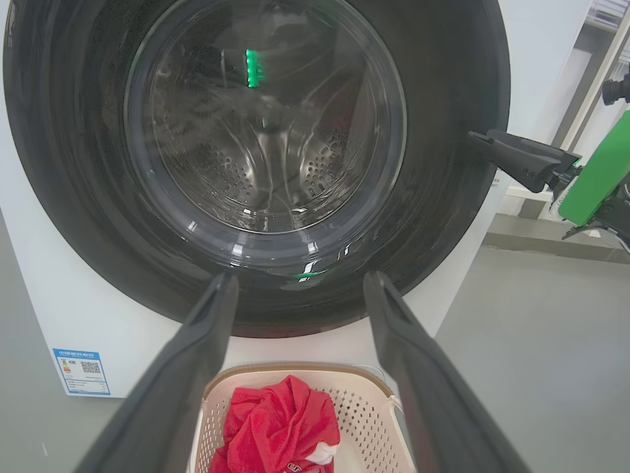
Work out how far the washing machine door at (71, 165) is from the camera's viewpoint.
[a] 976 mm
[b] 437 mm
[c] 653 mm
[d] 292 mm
d

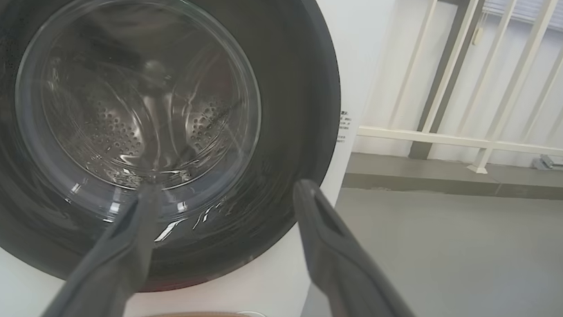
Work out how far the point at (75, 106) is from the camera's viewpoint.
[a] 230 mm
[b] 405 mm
b

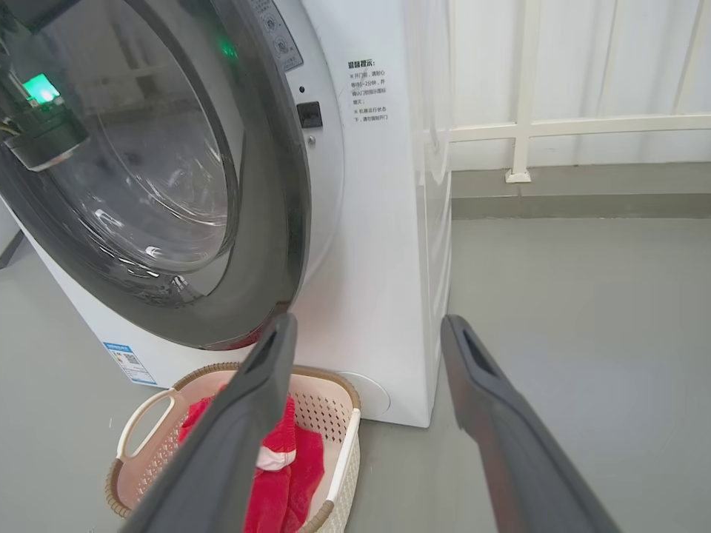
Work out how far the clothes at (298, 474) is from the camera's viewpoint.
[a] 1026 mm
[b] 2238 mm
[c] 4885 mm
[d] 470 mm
d

